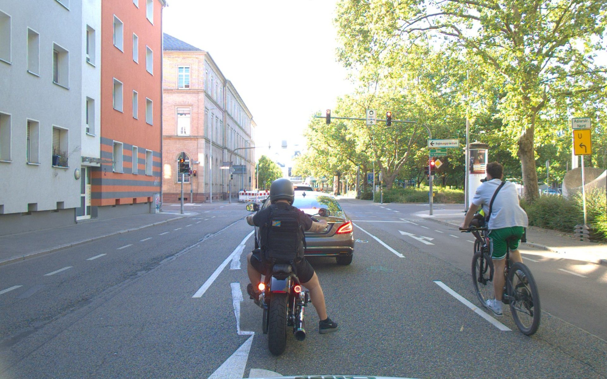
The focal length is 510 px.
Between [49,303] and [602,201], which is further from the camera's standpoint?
[602,201]

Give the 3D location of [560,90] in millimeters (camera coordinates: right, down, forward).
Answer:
(10314, -3752, 20918)

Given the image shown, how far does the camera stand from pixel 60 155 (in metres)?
18.4

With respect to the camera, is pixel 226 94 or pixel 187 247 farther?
pixel 226 94

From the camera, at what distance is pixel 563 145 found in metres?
21.6

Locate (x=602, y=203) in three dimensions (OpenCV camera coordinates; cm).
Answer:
(890, 50, 1548)

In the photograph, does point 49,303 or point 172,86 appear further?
point 172,86

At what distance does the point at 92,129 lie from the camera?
2127cm

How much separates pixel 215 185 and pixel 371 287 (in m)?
48.4

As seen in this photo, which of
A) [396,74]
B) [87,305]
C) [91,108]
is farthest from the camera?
[396,74]

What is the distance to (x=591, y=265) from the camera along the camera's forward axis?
1097 cm

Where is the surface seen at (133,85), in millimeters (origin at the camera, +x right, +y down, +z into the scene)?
(-8906, -4904, 25922)

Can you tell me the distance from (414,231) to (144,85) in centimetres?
1721

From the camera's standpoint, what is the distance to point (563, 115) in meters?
21.2

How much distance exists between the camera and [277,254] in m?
4.92

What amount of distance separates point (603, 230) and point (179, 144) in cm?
3966

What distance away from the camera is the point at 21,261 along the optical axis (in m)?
11.2

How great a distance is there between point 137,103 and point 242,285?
21.0 meters

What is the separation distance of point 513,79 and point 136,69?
1819 cm

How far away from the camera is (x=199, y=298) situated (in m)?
7.21

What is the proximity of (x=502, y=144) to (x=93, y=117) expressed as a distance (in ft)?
56.4

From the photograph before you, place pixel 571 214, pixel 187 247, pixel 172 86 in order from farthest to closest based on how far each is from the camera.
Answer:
pixel 172 86 → pixel 571 214 → pixel 187 247

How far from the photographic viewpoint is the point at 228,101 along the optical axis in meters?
63.3
